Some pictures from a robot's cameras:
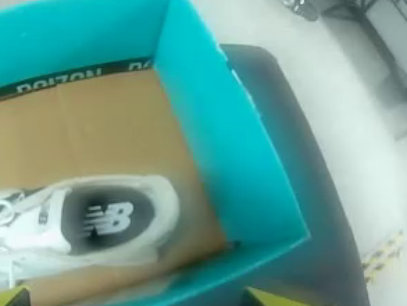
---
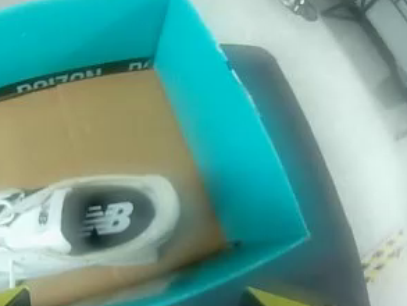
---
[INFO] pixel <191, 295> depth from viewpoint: 175 mm.
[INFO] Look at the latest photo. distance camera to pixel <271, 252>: 214 mm.
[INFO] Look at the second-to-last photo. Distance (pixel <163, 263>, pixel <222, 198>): 101 mm.
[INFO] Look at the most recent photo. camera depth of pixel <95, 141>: 345 mm.
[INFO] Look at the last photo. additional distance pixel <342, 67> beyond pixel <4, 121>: 1633 mm.
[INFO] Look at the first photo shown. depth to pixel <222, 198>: 334 mm.
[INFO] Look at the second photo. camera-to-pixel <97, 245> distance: 263 mm.
